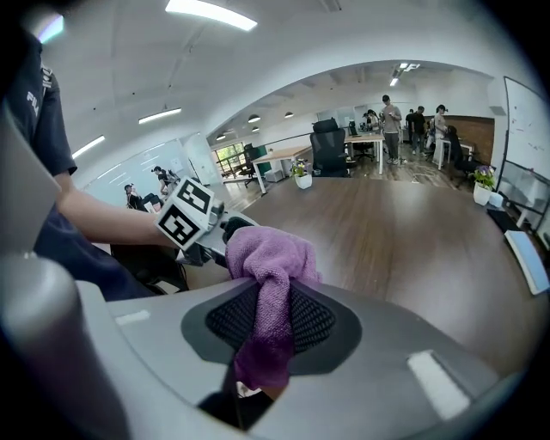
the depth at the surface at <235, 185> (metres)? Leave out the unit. 4.40
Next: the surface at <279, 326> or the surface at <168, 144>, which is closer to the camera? surface at <279, 326>
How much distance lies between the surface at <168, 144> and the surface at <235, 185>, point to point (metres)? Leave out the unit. 2.95
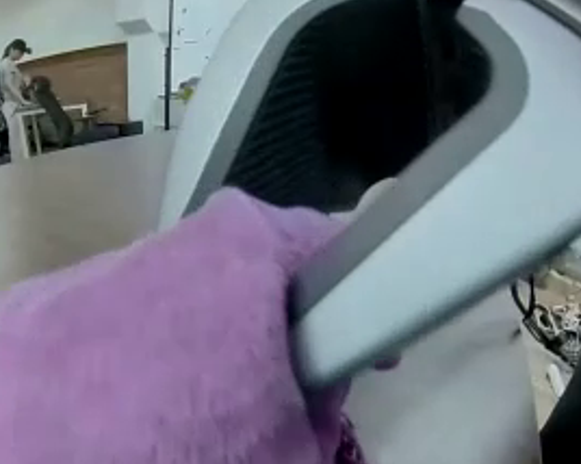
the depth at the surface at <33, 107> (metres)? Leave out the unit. 3.12
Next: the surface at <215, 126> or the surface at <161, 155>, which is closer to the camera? surface at <215, 126>
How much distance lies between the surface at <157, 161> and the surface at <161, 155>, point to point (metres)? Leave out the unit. 0.06
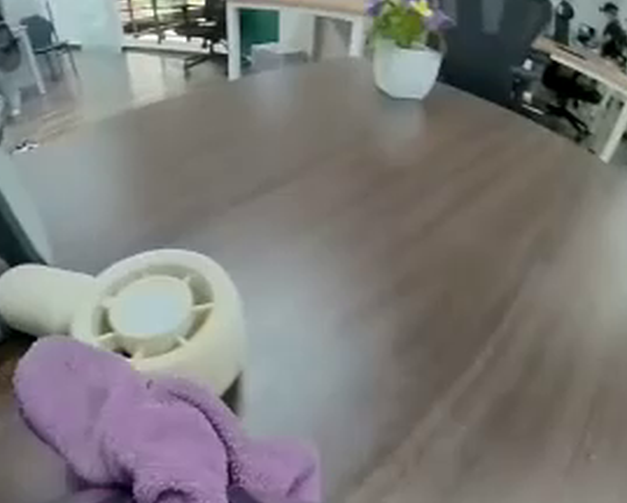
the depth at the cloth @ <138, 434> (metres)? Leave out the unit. 0.08
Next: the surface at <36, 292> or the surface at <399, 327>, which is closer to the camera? surface at <36, 292>
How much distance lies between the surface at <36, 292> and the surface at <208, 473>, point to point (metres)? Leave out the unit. 0.13
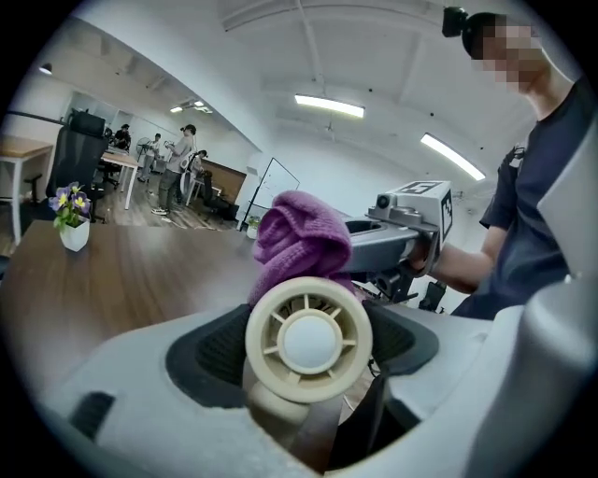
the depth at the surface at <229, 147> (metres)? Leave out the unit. 3.81
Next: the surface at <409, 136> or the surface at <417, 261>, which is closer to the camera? surface at <417, 261>
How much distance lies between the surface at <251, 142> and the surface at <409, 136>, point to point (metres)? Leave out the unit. 3.50
